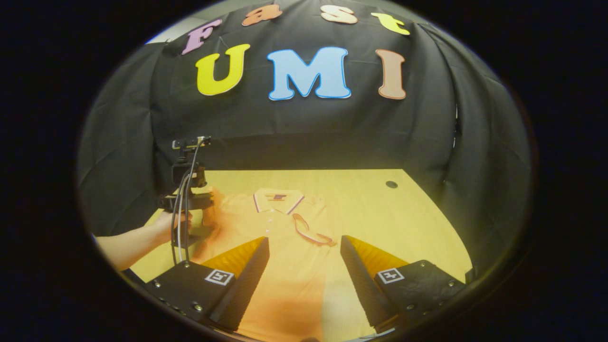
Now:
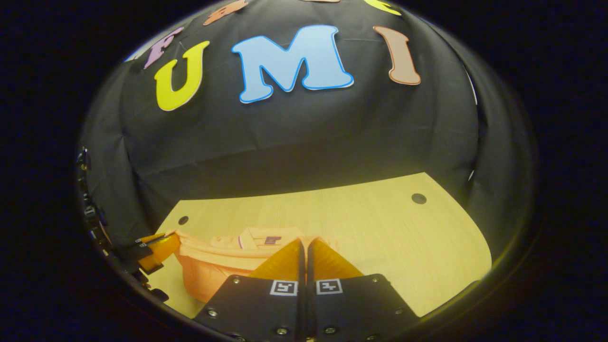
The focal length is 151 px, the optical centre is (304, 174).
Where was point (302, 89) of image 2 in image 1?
[314, 96]
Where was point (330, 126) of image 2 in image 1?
[330, 124]
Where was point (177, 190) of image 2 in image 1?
[196, 161]
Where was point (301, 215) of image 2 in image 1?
[301, 183]
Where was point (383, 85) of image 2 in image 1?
[373, 98]
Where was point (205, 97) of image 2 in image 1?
[241, 90]
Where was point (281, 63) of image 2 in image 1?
[302, 74]
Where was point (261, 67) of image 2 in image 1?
[288, 75]
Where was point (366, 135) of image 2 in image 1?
[355, 133]
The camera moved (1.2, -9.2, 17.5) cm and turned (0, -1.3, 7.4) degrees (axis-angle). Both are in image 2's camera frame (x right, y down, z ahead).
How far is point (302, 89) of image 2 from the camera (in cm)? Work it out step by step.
Same point in image 1: (314, 96)
Lens distortion: too large to triangulate
Depth by eye: about 38.1 cm
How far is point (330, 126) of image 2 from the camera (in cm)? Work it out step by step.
Same point in image 1: (330, 124)
Lens distortion: too large to triangulate
Depth by eye: about 43.5 cm
